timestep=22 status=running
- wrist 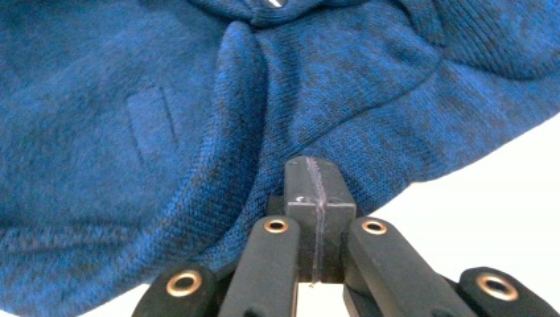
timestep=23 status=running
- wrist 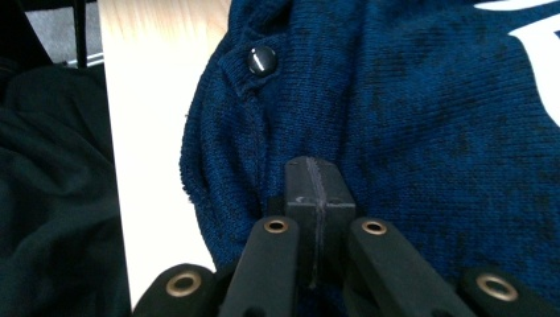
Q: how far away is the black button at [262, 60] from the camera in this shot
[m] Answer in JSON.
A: {"estimate_m": 0.140}
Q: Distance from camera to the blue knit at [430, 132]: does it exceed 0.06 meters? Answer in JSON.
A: {"estimate": true}
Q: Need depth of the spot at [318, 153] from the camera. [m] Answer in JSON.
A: {"estimate_m": 0.119}
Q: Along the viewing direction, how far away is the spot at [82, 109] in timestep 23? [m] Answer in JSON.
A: {"estimate_m": 0.259}
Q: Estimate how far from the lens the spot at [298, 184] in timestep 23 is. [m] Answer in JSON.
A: {"estimate_m": 0.087}
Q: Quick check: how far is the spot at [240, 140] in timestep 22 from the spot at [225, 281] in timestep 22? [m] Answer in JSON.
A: {"estimate_m": 0.056}
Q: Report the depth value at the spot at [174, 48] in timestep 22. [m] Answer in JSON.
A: {"estimate_m": 0.143}
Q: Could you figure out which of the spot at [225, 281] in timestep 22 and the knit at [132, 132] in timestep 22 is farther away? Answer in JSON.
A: {"estimate": "knit at [132, 132] in timestep 22"}
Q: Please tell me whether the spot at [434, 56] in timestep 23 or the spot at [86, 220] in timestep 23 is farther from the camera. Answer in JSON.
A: {"estimate": "spot at [86, 220] in timestep 23"}
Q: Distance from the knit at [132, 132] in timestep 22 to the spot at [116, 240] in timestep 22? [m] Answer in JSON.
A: {"estimate_m": 0.044}
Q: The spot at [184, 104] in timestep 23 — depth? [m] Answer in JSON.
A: {"estimate_m": 0.155}
